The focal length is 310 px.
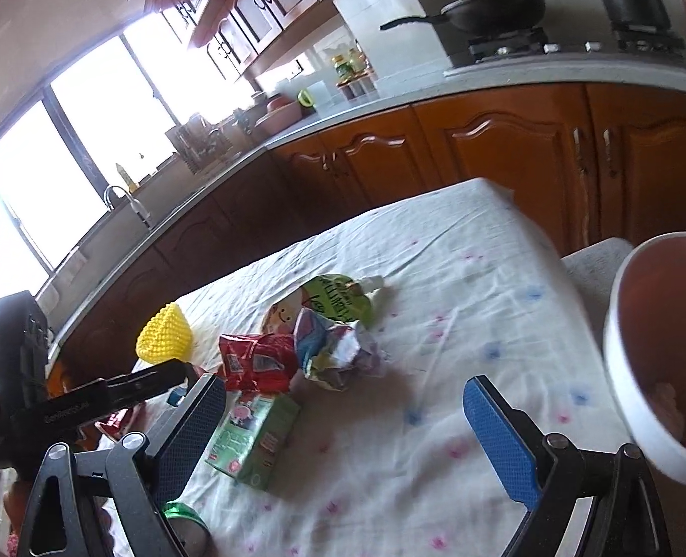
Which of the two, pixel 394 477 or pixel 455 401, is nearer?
pixel 394 477

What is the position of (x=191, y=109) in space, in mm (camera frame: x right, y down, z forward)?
(-1017, -1150, 1669)

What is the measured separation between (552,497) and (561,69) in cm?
65.0

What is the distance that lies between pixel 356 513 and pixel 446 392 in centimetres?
10.3

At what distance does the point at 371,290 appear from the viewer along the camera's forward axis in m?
0.315

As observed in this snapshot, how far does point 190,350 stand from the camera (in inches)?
16.48

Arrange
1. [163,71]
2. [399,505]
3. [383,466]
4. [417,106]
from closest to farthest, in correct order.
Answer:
1. [399,505]
2. [383,466]
3. [417,106]
4. [163,71]

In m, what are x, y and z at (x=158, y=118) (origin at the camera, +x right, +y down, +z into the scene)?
(-1.212, -1.069, 1.564)

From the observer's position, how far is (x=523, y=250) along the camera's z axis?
247 mm

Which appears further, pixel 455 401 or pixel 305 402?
pixel 305 402

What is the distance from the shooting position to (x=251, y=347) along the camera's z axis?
0.797 feet

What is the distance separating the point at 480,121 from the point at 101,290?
152.5 centimetres

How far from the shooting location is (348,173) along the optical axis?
3.658ft

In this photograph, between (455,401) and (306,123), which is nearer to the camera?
(455,401)

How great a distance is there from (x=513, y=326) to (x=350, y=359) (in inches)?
4.88

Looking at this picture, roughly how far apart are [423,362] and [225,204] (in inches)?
53.24

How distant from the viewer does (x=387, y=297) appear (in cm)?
30.1

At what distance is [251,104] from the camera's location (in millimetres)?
1787

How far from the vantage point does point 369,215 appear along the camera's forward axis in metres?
0.446

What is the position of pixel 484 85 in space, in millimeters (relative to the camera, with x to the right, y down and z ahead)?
(301, -418, 515)

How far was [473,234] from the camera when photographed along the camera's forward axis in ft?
0.974

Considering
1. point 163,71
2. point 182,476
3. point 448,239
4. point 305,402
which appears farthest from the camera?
point 163,71

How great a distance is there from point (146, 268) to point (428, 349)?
52.73 inches
